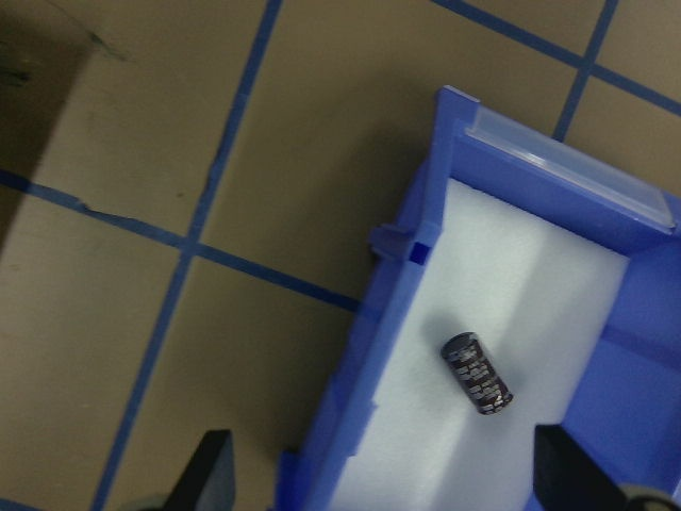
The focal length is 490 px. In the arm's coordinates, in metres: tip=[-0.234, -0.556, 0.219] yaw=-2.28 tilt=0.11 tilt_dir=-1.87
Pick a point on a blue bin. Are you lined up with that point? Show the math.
Blue bin: at (409, 279)
Where the gripper would land: (330, 316)
Gap right in the picture ~ 0.032 m
Gap up in the picture ~ 0.041 m
Picture right, in the arm's axes = (cos(yaw), sin(yaw)) = (cos(-2.28), sin(-2.28)) = (-0.651, -0.759)
Picture up, in the arm's axes = (-sin(yaw), cos(yaw)) = (0.759, -0.651)
Move = gap right * picture right + gap up * picture up = 0.032 * (-0.651, -0.759) + 0.041 * (0.759, -0.651) = (0.010, -0.051) m
New position = tip + move = (-0.234, -0.556) + (0.010, -0.051) = (-0.224, -0.607) m
Distance to move = sqrt(0.010**2 + (-0.051)**2) = 0.052 m
Lined up (within 0.02 m)? 0.052 >= 0.02, so no
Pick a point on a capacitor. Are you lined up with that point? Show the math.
Capacitor: at (477, 373)
Where the gripper would land: (330, 316)
Gap right in the picture ~ 0.108 m
Gap up in the picture ~ -0.043 m
Picture right, in the arm's axes = (cos(yaw), sin(yaw)) = (cos(-2.28), sin(-2.28)) = (-0.651, -0.759)
Picture up, in the arm's axes = (-sin(yaw), cos(yaw)) = (0.759, -0.651)
Move = gap right * picture right + gap up * picture up = 0.108 * (-0.651, -0.759) + (-0.043) * (0.759, -0.651) = (-0.103, -0.054) m
New position = tip + move = (-0.234, -0.556) + (-0.103, -0.054) = (-0.337, -0.610) m
Distance to move = sqrt((-0.103)**2 + (-0.054)**2) = 0.116 m
Lined up (within 0.02 m)? 0.116 >= 0.02, so no
